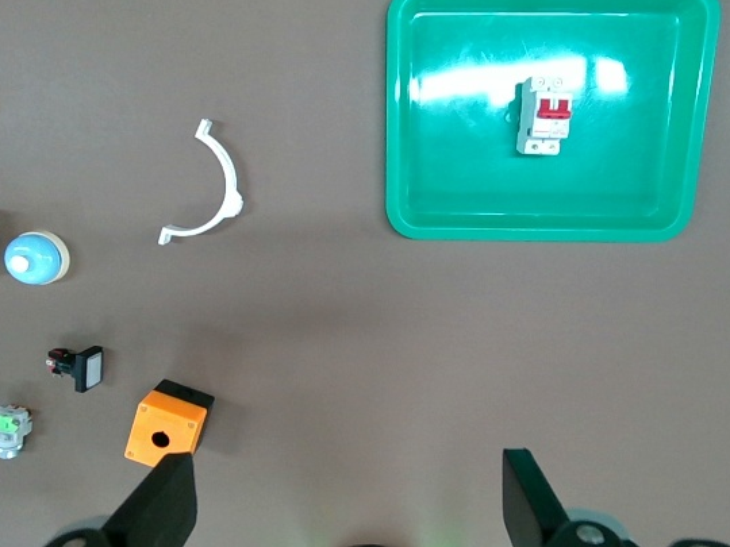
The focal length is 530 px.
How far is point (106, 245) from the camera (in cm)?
62.3
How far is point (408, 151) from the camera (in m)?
0.582
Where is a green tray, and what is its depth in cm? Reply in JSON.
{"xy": [630, 43], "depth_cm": 54.8}
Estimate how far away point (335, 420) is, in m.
0.667
